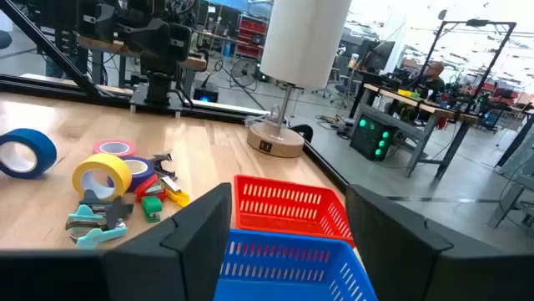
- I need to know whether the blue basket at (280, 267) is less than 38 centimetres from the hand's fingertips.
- Yes.
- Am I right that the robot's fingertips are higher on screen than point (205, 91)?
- No.
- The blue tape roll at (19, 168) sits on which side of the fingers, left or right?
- Left.
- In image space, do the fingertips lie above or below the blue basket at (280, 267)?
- Above.
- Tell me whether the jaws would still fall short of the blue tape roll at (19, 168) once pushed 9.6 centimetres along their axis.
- Yes.
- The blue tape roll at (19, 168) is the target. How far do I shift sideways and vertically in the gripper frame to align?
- Left 32.5 centimetres, then down 8.7 centimetres.
